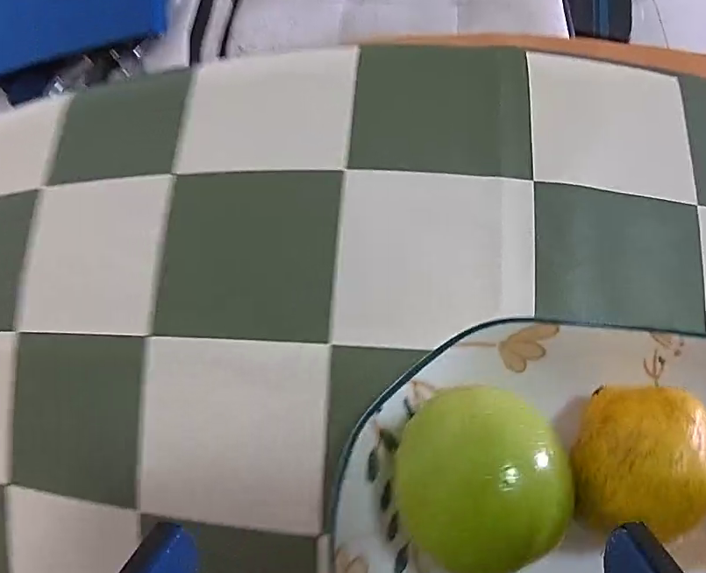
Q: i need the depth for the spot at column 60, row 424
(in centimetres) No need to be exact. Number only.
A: 21
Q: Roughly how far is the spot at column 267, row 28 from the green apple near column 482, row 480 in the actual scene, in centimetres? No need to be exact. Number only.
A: 62
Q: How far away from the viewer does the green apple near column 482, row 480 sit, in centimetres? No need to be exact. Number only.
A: 13
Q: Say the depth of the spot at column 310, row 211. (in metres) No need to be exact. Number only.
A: 0.22
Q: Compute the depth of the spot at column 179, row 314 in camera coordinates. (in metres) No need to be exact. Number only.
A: 0.22
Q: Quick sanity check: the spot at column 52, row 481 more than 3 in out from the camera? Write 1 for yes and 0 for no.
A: 1
